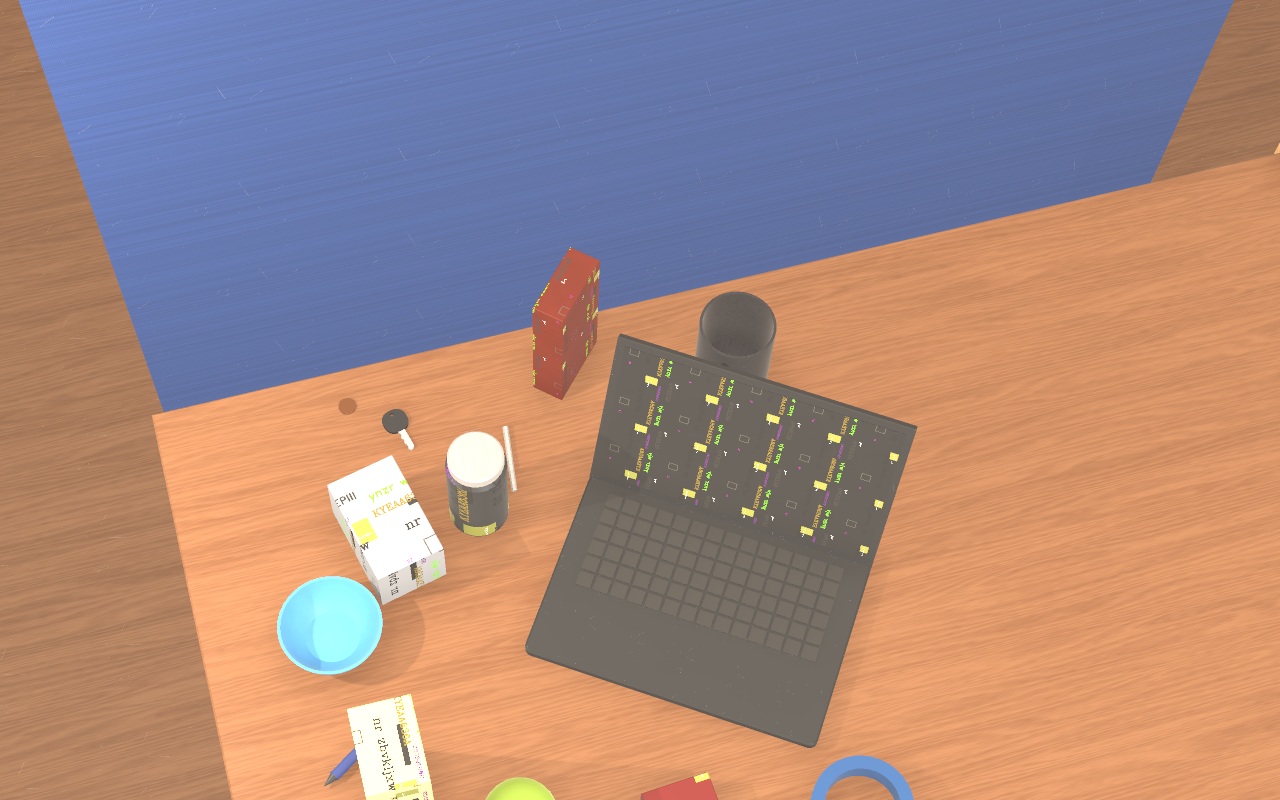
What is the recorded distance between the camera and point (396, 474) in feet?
7.245

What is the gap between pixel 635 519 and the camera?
2259 millimetres

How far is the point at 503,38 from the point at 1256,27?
164.0 centimetres

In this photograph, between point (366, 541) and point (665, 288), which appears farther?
point (665, 288)

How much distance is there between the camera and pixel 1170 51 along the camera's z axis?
266.0cm

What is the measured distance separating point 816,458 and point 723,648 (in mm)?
220

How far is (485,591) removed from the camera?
87.67 inches

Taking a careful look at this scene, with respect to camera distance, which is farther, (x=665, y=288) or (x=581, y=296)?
(x=665, y=288)

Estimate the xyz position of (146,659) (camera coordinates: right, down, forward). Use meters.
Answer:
(-0.663, 0.348, 2.842)

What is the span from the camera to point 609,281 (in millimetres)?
2765

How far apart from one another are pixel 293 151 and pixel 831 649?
79.4 cm

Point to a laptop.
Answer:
[721,541]

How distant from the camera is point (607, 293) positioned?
279.2 cm

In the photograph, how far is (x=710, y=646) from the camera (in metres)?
2.195

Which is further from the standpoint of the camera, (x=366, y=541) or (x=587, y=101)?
(x=587, y=101)

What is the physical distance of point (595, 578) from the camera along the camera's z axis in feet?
7.301

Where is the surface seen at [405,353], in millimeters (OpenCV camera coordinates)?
(-308, -61, 2778)

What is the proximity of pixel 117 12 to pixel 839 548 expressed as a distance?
2.992ft
